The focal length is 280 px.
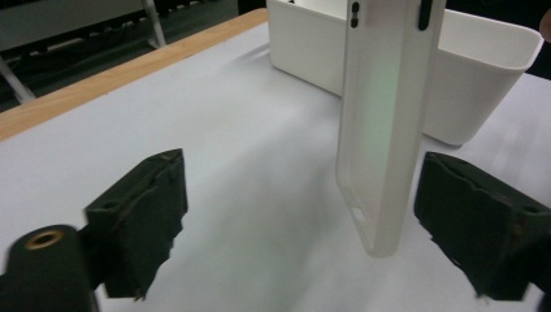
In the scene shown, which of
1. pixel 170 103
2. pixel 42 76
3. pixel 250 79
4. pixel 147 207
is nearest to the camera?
pixel 147 207

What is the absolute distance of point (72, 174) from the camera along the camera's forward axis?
26.7cm

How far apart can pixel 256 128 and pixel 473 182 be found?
0.254 metres

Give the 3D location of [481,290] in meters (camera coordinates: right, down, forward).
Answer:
(0.051, 0.034, 0.070)

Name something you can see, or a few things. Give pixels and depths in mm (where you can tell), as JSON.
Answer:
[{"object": "tray", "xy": [480, 72], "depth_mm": 230}, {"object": "case", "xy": [382, 122]}]

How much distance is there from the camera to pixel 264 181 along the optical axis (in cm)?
26.2

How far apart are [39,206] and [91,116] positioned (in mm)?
124

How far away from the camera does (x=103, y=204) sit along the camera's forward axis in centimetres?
6.3

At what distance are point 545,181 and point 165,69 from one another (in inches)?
17.99

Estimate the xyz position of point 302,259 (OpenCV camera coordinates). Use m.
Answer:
(0.020, 0.077, 0.211)

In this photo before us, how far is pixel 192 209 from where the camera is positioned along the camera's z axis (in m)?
0.240

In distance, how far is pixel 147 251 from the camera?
2.75 inches

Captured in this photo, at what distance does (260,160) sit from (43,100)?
330 mm

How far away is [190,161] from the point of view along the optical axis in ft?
0.914

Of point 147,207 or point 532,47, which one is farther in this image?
point 532,47

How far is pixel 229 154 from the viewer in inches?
11.26

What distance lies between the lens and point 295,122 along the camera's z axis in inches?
12.58

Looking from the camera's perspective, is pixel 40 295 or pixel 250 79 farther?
pixel 250 79
